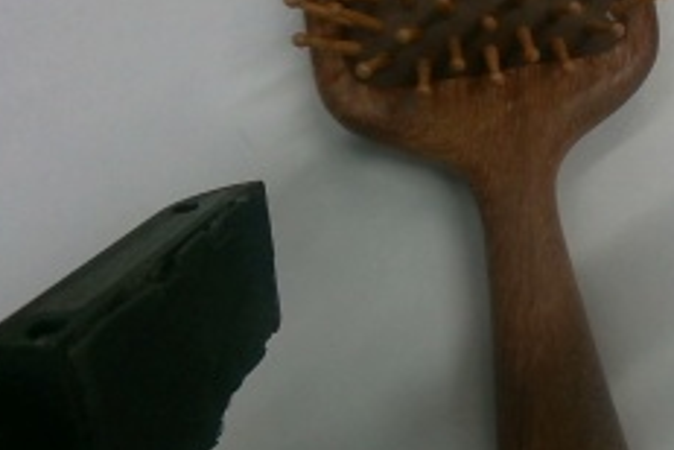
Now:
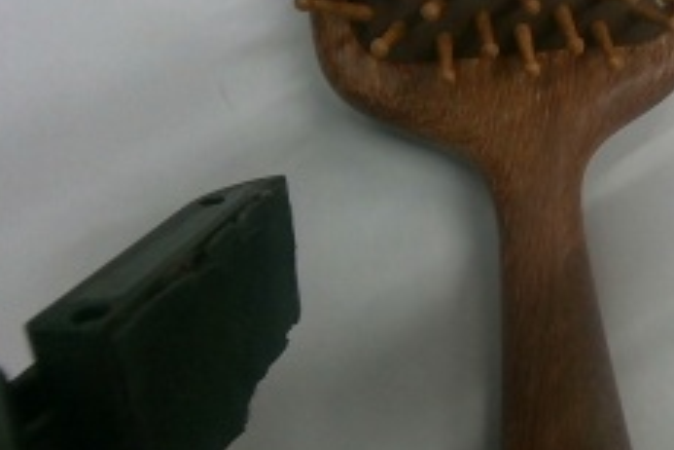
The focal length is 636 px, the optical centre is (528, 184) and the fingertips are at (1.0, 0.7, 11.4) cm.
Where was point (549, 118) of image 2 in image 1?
[520, 125]
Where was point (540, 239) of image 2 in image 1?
[519, 230]
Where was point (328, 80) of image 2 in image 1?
[327, 108]
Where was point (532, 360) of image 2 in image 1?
[517, 339]
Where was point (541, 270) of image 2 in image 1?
[521, 258]
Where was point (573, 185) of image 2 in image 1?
[546, 182]
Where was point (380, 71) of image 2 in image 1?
[370, 96]
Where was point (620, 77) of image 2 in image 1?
[580, 85]
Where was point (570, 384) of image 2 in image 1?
[553, 359]
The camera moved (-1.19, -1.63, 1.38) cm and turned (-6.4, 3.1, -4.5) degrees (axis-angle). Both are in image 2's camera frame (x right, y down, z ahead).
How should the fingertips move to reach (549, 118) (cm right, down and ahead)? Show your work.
In image 1: (520, 125)
Lens distortion: small
With the camera's turn undone = (520, 125) rotated by (6.4, -3.1, 4.5) degrees = (493, 50)
Disparity in y = 50 - 118 = -68 px
Pixels from centre = 50 - 184 = -134 px
Depth = (focal length · move down - pixels from centre · move ahead) / disparity = (636 · (-1.63) - (-134) · 1.38) / (-68) = (-1036.68 - (-184.92)) / (-68) = -851.76 / (-68) = 12.5 cm
Right of the camera = (x - centre x) · depth / focal length = (549 - 528) · 12.5 / 636 = 0.4 cm
Down from the camera = (y - centre y) · depth / focal length = (118 - 184) · 12.5 / 636 = -1.3 cm
Offset = (right, down, depth) - fingertips = (0.4, -1.3, 12.5) - (1.0, 0.7, 11.4) = (-0.6, -2.0, 1.1) cm
Is that point where the fingertips would close? no
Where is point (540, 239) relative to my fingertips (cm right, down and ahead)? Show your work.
In image 1: (519, 230)
Lens distortion: small
With the camera's turn undone = (519, 230) rotated by (6.4, -3.1, 4.5) degrees = (484, 157)
Disparity in y = 157 - 239 = -82 px
Pixels from centre = 157 - 184 = -27 px
Depth = (focal length · move down - pixels from centre · move ahead) / disparity = (636 · (-1.63) - (-27) · 1.38) / (-82) = (-1036.68 - (-37.26)) / (-82) = -999.42 / (-82) = 12.2 cm
Right of the camera = (x - centre x) · depth / focal length = (540 - 528) · 12.2 / 636 = 0.2 cm
Down from the camera = (y - centre y) · depth / focal length = (239 - 184) · 12.2 / 636 = 1.1 cm
Offset = (right, down, depth) - fingertips = (0.2, 1.1, 12.2) - (1.0, 0.7, 11.4) = (-0.8, 0.4, 0.8) cm
Is that point where the fingertips would close? maybe
